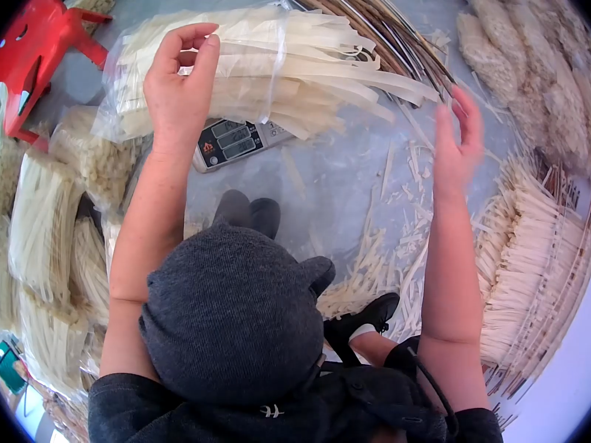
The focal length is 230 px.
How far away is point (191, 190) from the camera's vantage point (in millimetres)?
507

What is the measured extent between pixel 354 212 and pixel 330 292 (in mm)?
238

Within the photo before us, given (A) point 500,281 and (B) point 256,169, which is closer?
(B) point 256,169

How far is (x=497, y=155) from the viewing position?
640 mm

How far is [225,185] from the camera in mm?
525

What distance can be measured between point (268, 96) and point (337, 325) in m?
0.648

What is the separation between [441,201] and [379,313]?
51.1cm

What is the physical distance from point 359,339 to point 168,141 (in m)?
0.628

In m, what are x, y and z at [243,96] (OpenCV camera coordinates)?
(-0.075, -0.177, 0.281)

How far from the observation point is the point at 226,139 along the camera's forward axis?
45.6 cm

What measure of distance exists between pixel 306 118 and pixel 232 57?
0.523ft

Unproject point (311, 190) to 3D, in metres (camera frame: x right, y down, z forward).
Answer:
(0.040, -0.078, 0.559)

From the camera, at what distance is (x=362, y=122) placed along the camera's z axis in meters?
0.535

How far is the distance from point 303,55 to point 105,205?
19.73 inches

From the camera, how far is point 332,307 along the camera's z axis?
2.102 ft

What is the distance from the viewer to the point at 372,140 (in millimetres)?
558

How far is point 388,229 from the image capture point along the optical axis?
62.7 centimetres

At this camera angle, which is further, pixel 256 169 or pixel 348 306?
pixel 348 306

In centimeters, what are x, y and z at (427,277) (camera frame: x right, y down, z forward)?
(18.5, 7.9, 27.3)

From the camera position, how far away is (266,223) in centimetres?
53.9
